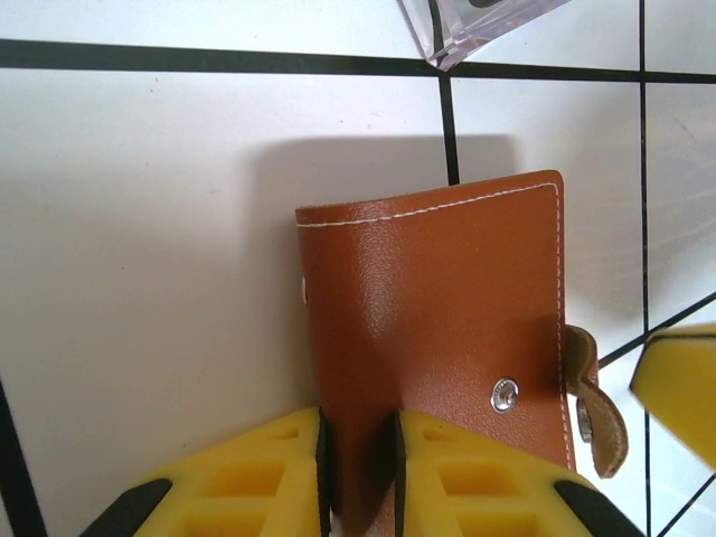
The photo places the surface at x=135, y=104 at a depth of 7.3 centimetres.
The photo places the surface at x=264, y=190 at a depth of 8.6 centimetres.
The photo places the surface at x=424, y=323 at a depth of 8.8 centimetres.
